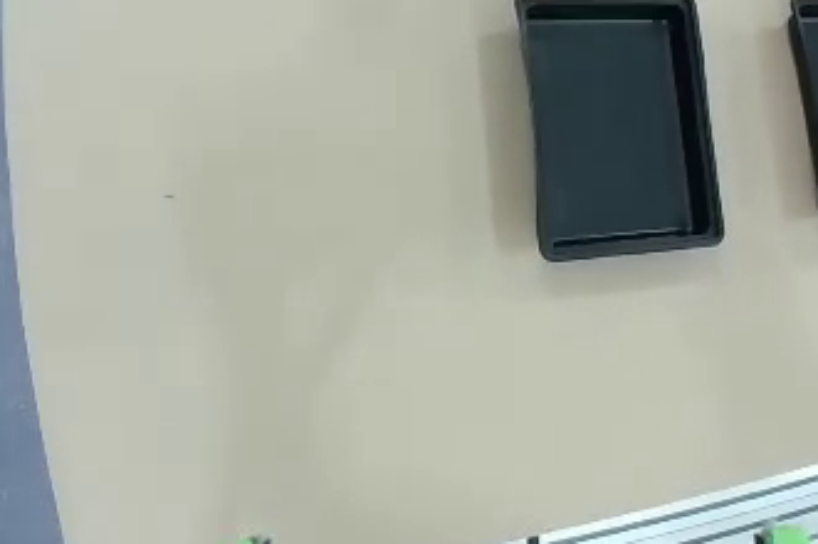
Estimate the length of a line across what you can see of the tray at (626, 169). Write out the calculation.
Physical size ≈ 12.8 cm
Edges: (535, 127), (707, 111)
Size in pixels = sqrt((707 - 535)^2 + (127 - 111)^2) = 173 px
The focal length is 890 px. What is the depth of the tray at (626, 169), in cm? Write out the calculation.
Distance from the camera = focal length * physical size / size in pixels = 890 * 12.8 / 173 = 65.8 cm
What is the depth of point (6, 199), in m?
1.315
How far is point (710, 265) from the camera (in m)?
0.660
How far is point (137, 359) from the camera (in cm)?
56.0
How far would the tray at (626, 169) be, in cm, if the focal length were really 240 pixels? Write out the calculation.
Distance from the camera = focal length * physical size / size in pixels = 240 * 12.8 / 173 = 17.8 cm
